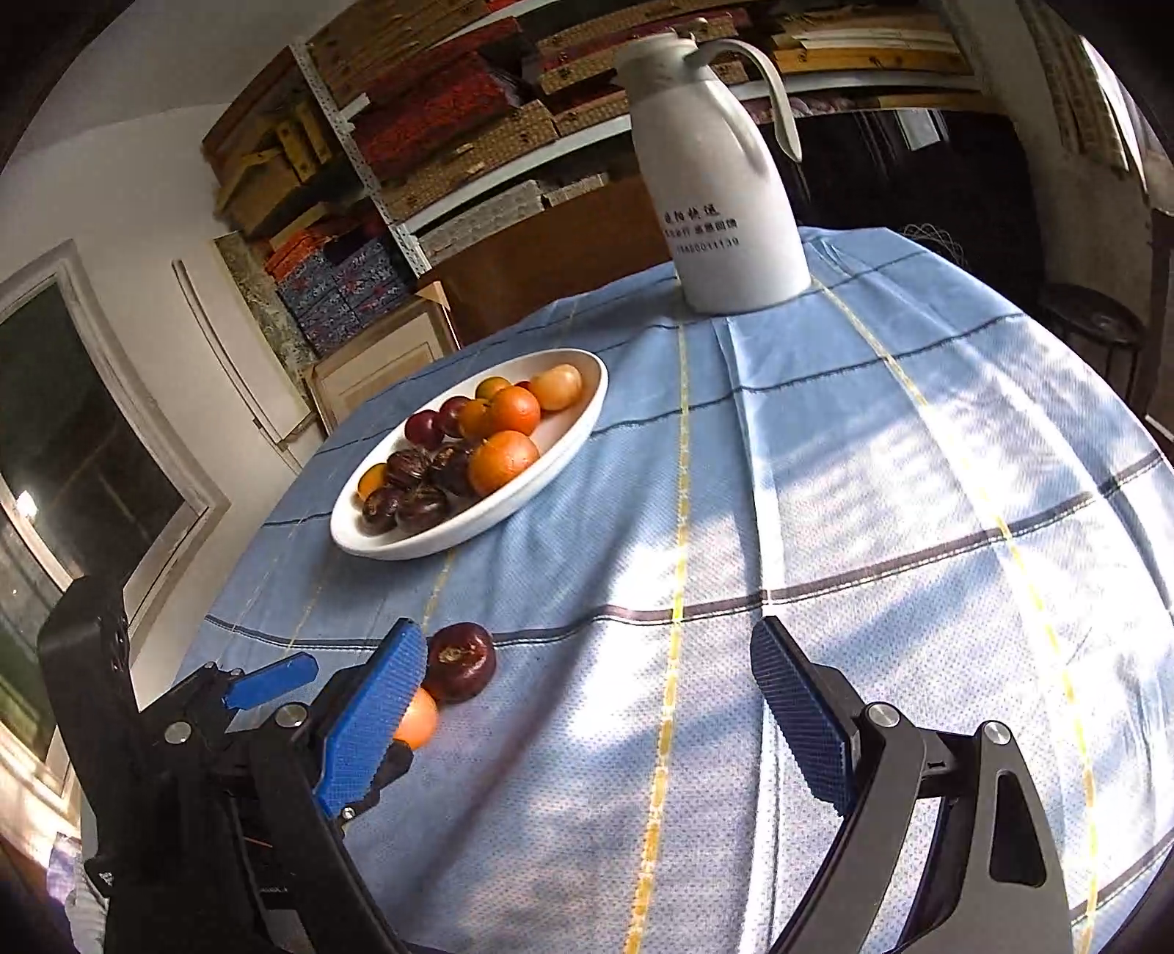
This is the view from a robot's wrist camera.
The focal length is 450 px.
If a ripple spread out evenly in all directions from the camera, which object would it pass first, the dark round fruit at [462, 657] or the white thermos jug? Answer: the dark round fruit
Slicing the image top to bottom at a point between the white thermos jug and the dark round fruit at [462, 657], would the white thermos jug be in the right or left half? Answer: right
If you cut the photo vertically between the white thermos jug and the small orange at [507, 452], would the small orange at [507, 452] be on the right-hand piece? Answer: no
